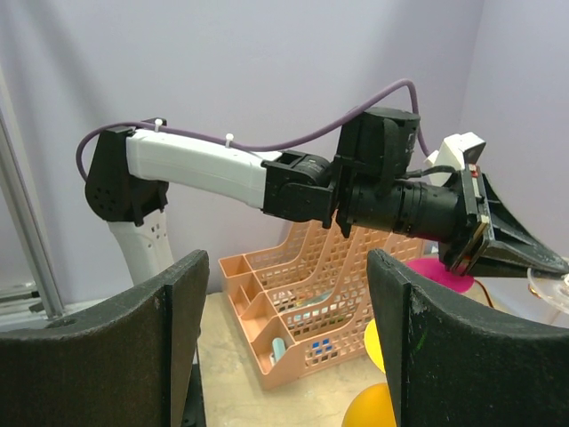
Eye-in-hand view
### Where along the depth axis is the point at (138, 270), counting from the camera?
497 mm

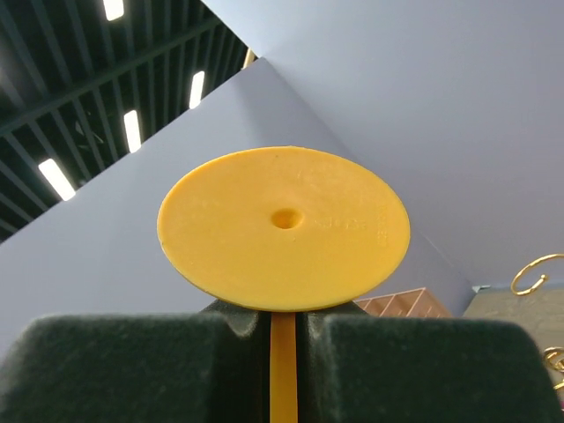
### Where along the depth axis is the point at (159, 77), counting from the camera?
2729 mm

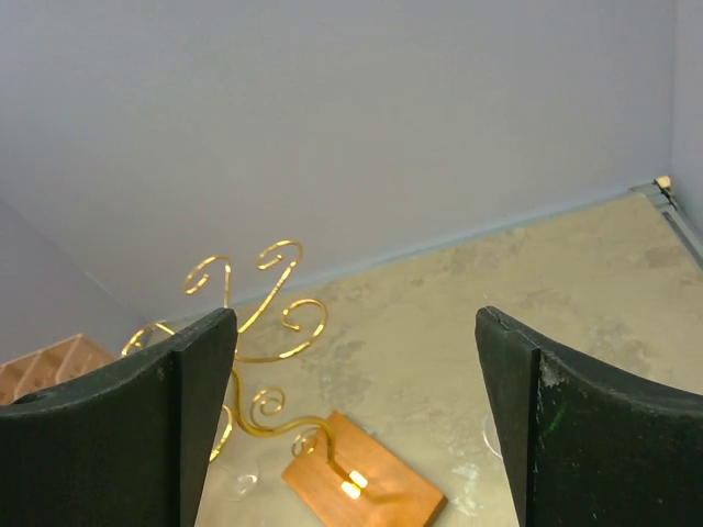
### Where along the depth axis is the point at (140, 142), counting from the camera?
760 mm

